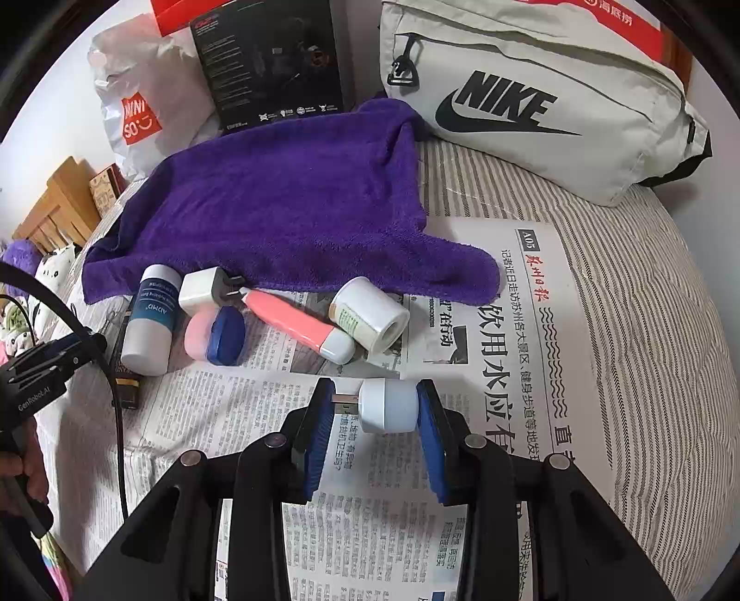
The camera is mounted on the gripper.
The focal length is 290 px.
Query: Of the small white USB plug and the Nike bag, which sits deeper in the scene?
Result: the Nike bag
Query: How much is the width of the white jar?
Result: 2.7 cm
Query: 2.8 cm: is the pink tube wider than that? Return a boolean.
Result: false
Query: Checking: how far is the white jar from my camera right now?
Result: 13.5 cm
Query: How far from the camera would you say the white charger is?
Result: 15.4 cm
